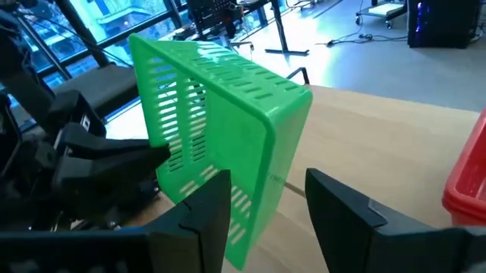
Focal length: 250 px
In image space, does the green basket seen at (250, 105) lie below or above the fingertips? The green basket seen at (250, 105) appears above the fingertips in the photo.
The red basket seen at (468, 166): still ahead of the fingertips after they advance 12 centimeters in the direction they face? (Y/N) N
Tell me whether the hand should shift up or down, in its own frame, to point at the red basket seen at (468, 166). You'd move down.
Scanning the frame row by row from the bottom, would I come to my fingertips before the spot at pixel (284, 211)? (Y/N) N.
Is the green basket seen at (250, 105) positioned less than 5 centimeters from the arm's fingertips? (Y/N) Y
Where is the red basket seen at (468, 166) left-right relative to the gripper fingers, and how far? Roughly 15.1 centimeters right.
